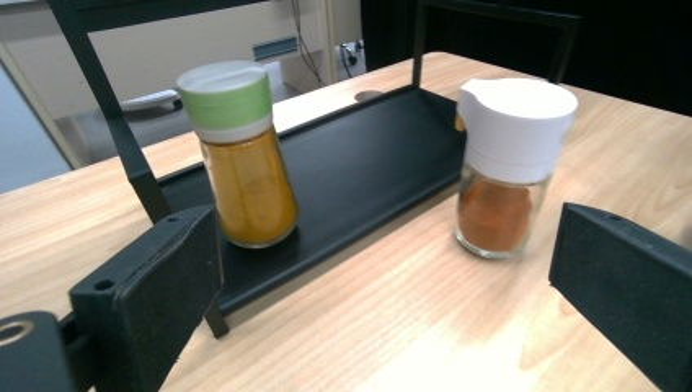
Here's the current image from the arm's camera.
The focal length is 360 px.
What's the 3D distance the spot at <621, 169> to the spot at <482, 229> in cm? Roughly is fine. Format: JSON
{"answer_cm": 23}
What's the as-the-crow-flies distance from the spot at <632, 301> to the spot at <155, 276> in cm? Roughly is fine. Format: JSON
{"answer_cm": 10}
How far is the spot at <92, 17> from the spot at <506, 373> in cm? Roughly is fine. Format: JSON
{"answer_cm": 37}
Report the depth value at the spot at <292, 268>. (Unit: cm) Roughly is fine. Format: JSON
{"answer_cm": 30}
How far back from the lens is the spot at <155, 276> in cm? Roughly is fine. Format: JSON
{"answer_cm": 7}
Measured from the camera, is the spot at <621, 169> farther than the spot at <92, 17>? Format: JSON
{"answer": true}
